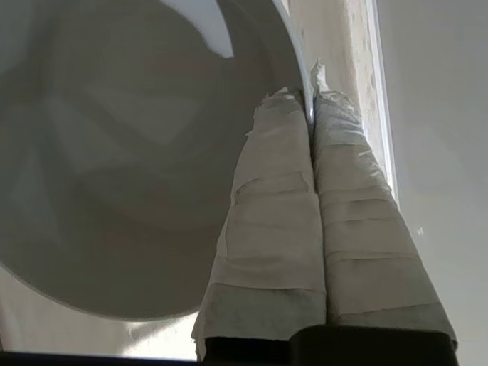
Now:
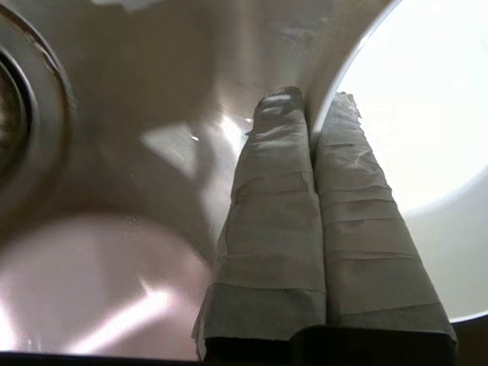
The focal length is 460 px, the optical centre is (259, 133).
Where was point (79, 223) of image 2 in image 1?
out of view
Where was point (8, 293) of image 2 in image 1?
out of view
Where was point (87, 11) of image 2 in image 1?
out of view
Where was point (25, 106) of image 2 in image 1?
out of view
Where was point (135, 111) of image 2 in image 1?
out of view
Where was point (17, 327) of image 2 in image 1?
out of view
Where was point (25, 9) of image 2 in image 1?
out of view
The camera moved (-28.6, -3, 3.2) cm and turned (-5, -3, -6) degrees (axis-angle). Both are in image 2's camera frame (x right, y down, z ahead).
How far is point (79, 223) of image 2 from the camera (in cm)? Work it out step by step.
Match in image 1: out of view, so can't triangulate
Depth ≈ 24.7 cm
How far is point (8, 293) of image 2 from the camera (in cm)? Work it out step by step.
Match in image 1: out of view, so can't triangulate
Depth ≈ 23.2 cm
